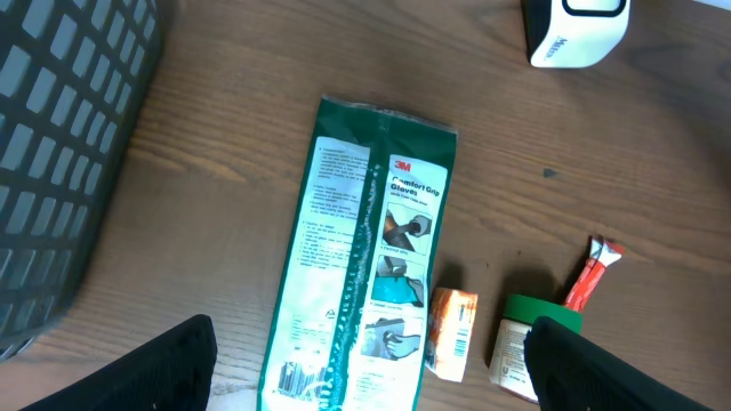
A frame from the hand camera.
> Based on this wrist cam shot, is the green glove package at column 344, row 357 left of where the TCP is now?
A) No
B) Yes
B
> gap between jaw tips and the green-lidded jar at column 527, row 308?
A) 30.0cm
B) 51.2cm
A
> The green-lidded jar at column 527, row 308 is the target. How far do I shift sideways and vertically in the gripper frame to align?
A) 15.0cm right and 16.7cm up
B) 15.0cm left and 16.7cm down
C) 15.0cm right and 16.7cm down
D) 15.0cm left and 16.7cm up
C
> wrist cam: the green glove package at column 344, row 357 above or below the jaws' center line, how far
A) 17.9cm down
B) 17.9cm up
A
